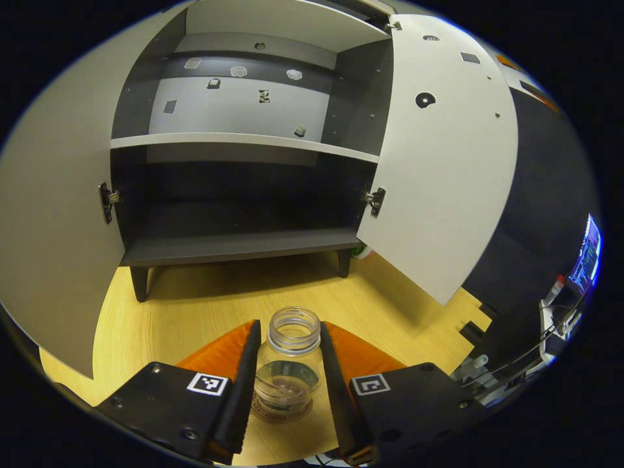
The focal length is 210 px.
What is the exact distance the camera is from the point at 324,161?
1.728 feet

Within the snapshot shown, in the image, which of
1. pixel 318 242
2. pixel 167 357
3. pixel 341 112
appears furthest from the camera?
pixel 341 112

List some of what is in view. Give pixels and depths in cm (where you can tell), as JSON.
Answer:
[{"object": "desk", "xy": [181, 312], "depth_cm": 28.5}, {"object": "cabinet", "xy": [239, 188], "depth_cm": 50.3}, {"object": "round coaster", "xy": [279, 413]}]

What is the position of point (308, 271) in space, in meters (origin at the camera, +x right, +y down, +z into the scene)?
(-0.007, 0.098, 0.472)

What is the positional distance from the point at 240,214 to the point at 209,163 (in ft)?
0.609

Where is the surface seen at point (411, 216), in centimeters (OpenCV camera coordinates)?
(15.9, -3.1, 30.6)

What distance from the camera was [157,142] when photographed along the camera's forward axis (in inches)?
6.99

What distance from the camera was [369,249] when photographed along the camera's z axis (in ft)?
1.684

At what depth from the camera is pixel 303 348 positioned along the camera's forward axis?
11.3 cm

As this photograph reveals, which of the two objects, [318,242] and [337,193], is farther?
[337,193]

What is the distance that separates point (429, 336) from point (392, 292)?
6.14 inches

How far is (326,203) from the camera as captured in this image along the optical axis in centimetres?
53.0

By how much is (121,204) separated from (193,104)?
13.77 inches

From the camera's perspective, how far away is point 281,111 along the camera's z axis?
45.8cm

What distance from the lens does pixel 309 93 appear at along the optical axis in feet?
1.497

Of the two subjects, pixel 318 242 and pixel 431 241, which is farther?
pixel 318 242

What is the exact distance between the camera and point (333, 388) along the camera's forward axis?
6.9 cm

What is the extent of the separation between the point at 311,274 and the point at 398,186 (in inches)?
11.11
